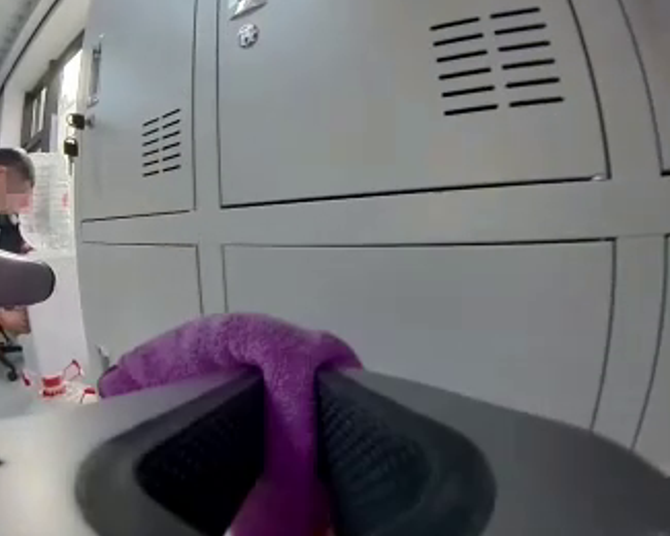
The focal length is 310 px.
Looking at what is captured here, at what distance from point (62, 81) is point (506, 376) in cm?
310.9

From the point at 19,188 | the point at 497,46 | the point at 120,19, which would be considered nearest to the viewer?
the point at 497,46

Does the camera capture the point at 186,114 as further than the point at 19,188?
No

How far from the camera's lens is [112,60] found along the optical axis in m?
0.280

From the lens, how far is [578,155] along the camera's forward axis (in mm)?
132

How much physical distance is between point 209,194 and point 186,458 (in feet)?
0.697

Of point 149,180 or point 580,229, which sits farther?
point 149,180

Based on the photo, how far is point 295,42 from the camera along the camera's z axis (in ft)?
0.595

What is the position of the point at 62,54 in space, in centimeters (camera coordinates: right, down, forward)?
(-218.6, -163.1, 155.1)

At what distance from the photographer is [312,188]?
0.197 metres

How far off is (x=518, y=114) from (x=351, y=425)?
0.161 metres

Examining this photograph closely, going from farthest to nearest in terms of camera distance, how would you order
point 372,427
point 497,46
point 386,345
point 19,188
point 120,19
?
1. point 19,188
2. point 120,19
3. point 386,345
4. point 497,46
5. point 372,427

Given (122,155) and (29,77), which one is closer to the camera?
(122,155)

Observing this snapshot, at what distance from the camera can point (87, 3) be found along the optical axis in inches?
45.65

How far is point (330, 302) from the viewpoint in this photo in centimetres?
20.4

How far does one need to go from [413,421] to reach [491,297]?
0.114m

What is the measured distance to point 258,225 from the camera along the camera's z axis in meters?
0.220

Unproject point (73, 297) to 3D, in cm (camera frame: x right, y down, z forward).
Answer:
(-107.0, 17.2, 104.8)

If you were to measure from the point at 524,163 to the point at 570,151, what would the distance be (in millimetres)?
25

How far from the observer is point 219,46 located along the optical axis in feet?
0.686

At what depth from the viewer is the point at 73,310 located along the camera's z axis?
3.441ft

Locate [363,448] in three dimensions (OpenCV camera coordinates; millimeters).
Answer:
(8, 48, 81)

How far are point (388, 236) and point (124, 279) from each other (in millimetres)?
302
